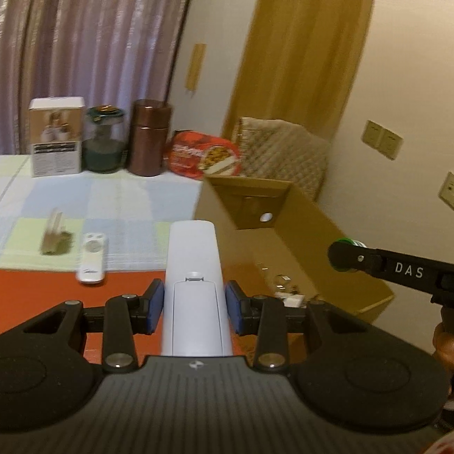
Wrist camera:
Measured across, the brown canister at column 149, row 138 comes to 9.8 cm.
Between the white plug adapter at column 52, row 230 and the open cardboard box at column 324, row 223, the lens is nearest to the white plug adapter.
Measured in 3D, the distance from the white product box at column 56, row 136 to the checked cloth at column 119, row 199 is 22.5 cm.
